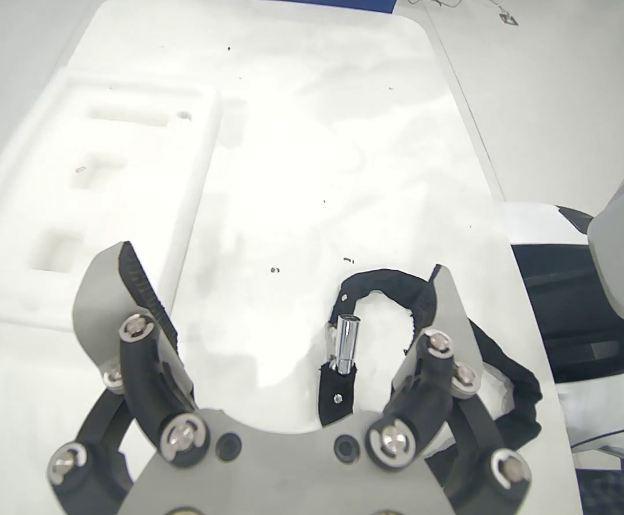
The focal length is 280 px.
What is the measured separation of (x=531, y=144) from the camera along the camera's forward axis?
142.6 centimetres

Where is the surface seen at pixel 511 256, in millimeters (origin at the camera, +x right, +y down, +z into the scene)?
(241, -1, 346)

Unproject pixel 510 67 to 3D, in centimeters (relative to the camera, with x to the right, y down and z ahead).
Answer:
(121.9, -116.0, 167.3)

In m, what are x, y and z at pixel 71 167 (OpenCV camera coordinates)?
(-0.252, -0.095, 0.261)

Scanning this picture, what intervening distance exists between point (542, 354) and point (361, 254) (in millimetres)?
218

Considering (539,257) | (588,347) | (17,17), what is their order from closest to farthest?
(588,347)
(539,257)
(17,17)

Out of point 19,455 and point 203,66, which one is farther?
point 203,66

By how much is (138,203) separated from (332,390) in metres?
0.250

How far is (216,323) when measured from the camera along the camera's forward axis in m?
0.258

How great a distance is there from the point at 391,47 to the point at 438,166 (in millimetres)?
268

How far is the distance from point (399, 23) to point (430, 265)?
0.502 metres

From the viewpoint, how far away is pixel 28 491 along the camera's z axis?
0.576 feet

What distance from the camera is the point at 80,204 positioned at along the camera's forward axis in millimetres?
247

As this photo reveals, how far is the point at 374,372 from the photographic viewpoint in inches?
10.42

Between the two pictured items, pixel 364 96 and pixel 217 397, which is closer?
pixel 217 397

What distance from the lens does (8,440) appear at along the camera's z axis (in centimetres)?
18.4

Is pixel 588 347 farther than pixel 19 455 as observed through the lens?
Yes

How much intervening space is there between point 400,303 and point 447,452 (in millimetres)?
133

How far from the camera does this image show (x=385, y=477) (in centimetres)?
5.7

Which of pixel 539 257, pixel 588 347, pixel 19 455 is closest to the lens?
pixel 19 455

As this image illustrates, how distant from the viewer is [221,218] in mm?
302

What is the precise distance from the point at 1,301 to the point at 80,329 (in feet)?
0.743

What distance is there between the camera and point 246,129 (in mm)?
358
